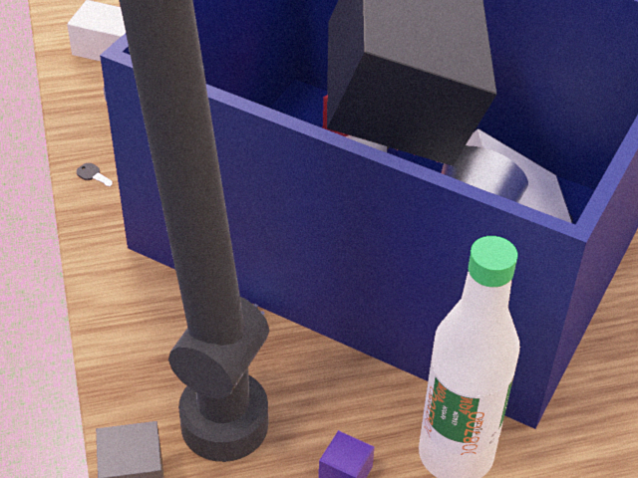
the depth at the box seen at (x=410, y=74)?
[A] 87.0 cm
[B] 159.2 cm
A
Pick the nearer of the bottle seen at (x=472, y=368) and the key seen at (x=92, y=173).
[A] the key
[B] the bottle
B
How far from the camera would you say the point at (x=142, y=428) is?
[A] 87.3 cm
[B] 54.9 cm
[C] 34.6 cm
A
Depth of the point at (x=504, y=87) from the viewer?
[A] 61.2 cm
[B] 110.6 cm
B
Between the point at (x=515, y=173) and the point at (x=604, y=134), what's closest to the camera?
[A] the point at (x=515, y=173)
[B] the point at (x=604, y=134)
A
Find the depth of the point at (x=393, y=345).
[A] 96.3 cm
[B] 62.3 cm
A
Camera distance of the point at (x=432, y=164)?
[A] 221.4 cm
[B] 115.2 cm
B
